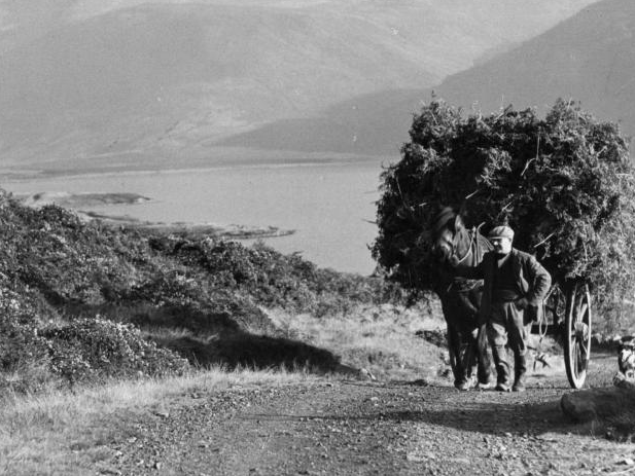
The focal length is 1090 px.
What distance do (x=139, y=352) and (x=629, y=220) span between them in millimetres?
7546

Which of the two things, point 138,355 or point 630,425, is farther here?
point 138,355

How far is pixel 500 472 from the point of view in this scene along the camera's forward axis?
28.6 ft

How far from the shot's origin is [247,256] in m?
31.1

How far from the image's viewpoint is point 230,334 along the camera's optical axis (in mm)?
21487

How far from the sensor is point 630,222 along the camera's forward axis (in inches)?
651

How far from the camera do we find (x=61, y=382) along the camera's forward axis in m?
13.4

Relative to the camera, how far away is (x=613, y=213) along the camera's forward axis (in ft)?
53.0

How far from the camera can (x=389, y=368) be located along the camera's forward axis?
21983 millimetres

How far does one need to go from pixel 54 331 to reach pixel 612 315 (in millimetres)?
9498

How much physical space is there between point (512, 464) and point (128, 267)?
18.6 metres

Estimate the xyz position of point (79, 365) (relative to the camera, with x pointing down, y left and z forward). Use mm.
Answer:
(1678, 3126, 14343)

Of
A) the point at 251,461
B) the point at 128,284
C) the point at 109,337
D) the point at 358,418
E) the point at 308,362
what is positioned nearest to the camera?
the point at 251,461

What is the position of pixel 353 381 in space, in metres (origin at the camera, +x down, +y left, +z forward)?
(1.95, -0.49, 14.86)

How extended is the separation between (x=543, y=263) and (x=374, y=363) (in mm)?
6524

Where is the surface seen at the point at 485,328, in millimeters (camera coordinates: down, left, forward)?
(1165, -2158, 14156)

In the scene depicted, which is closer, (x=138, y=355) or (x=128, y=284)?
(x=138, y=355)

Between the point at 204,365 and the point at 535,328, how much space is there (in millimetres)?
5835

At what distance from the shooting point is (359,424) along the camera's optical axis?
1042 cm

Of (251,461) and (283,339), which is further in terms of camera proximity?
(283,339)

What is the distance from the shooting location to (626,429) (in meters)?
10.2

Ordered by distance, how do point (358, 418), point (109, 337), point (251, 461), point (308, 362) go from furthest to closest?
point (308, 362) → point (109, 337) → point (358, 418) → point (251, 461)

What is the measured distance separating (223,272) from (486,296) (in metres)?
15.7
